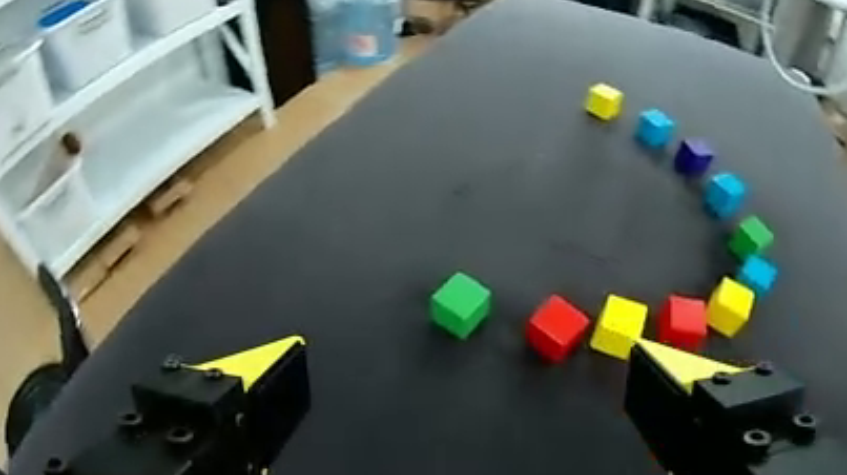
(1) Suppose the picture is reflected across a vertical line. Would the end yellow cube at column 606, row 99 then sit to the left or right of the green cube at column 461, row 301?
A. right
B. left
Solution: B
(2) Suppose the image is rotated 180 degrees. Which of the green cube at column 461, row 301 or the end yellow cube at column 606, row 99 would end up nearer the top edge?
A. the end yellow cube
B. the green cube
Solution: B
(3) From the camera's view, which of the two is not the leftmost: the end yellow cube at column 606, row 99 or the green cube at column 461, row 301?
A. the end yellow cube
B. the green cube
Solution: A
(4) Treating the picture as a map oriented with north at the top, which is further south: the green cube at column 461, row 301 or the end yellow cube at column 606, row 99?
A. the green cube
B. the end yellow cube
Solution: A
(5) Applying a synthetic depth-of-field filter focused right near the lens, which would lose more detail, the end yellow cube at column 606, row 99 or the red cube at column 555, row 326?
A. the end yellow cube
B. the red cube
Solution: A
